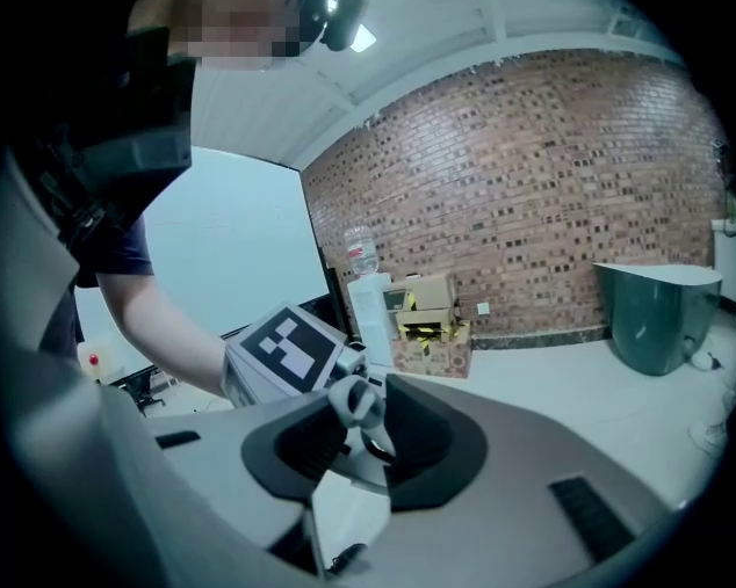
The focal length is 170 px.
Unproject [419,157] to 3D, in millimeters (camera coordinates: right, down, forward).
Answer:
(450, -1177, 1238)

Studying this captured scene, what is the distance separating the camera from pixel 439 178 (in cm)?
121.7

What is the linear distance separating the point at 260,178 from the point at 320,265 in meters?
0.630

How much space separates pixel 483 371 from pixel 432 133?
1.962m

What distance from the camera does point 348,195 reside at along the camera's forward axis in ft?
5.698

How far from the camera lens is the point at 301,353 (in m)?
0.120

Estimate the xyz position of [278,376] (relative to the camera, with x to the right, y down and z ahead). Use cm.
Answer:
(-5.8, 5.4, 10.0)

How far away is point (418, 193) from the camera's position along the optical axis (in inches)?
53.06

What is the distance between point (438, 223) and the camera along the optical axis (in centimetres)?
133.6

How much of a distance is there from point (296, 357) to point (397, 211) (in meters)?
1.633

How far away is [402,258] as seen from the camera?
1.602 meters

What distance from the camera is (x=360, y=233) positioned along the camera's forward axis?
1466 millimetres

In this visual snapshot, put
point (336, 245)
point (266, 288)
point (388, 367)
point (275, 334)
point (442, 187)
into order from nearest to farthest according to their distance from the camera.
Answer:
1. point (275, 334)
2. point (266, 288)
3. point (442, 187)
4. point (388, 367)
5. point (336, 245)

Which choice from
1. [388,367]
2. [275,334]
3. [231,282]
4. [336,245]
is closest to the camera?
[275,334]

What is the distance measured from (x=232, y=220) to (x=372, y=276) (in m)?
1.067

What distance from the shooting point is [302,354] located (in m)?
0.120

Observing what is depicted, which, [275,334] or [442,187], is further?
[442,187]

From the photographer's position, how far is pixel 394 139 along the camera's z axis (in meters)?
1.295

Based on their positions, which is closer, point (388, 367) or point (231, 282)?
point (231, 282)

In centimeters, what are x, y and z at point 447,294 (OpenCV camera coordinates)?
(53.7, 0.2, 112.3)

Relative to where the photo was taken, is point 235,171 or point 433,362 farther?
point 433,362

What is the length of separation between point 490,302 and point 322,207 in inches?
81.69

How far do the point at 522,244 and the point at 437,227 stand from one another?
0.686 meters
